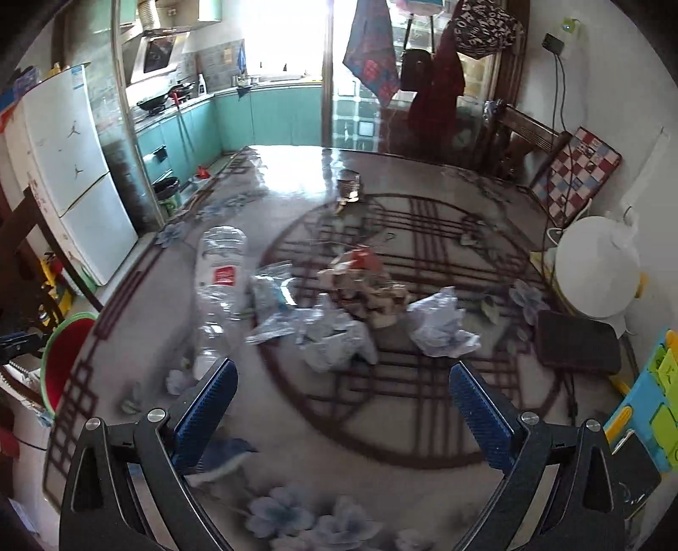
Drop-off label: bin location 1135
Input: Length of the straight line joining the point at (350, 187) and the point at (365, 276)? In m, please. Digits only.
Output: 0.250
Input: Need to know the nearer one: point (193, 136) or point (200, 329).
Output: point (200, 329)
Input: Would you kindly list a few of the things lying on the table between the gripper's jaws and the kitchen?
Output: A plastic bottle, crumpled wrappers and a small shiny cup-like object
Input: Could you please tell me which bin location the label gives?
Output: Bin location 1135
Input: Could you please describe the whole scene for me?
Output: A robot gripper with two dark jaws reaches over a glossy table decorated with flowers and a circular lattice pattern, with an empty bottle and crumpled litter on it. Behind the table is a kitchen with teal cabinets, and a white fridge stands to the left. Cloths and bags hang near the doorway at the back.
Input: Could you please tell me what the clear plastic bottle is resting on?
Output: The patterned table
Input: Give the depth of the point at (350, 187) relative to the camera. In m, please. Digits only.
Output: 0.428
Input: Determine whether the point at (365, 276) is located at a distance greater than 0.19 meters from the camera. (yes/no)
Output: Yes.
